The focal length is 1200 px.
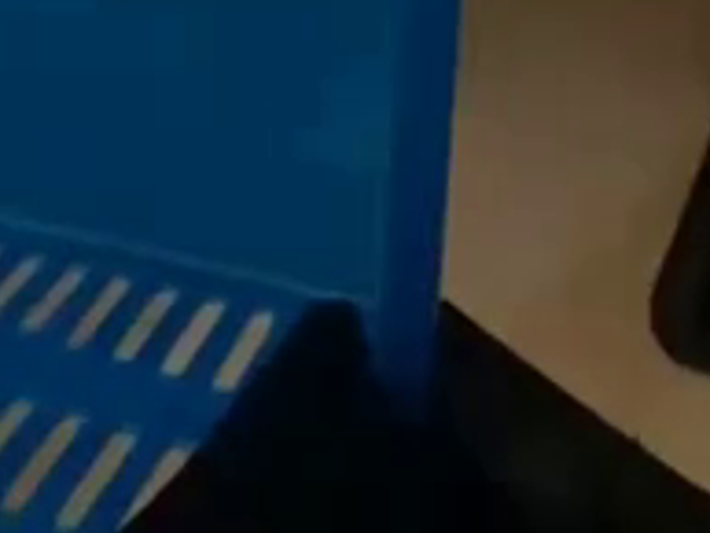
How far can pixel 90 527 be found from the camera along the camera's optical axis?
0.147 meters

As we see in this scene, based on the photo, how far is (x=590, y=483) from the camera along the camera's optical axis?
72 mm

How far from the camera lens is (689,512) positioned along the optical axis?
2.70 inches

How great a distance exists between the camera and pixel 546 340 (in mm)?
226

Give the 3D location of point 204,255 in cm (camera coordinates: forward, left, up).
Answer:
(19.2, 2.5, 0.2)

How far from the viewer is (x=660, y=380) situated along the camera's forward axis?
22.9 centimetres

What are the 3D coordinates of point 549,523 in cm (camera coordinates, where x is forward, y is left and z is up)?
(6.7, -1.0, -1.4)

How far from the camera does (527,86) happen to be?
0.668 feet

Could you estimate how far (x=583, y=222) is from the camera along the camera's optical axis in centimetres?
21.5

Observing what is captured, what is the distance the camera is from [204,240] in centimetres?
19.1

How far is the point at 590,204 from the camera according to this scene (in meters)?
0.213
